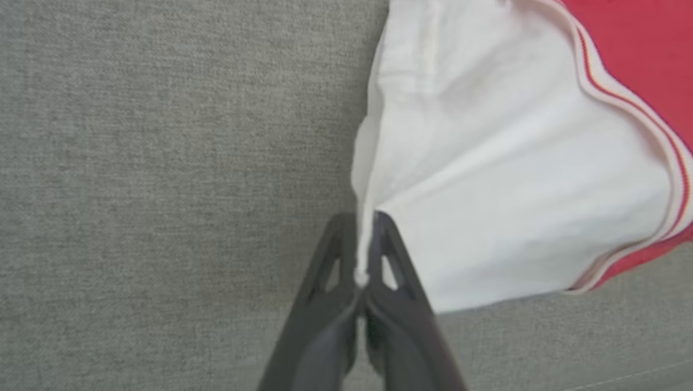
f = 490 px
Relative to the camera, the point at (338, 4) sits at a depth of 17 cm.
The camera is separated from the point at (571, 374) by 22 cm.
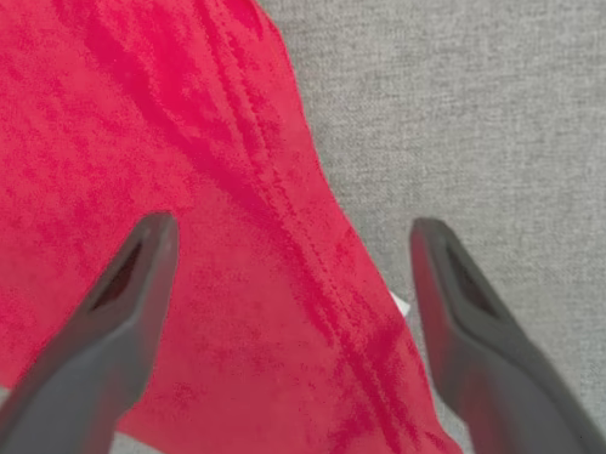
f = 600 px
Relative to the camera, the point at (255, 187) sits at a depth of 15 cm.
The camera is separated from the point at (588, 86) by 16 cm.
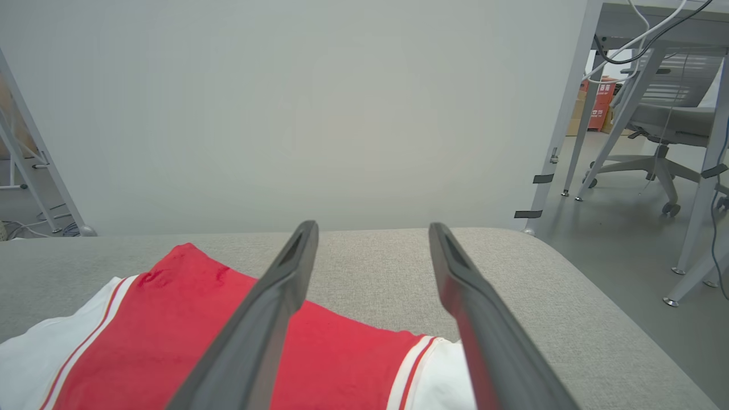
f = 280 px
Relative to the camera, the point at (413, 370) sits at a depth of 21 cm.
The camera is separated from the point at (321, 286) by 34 cm.
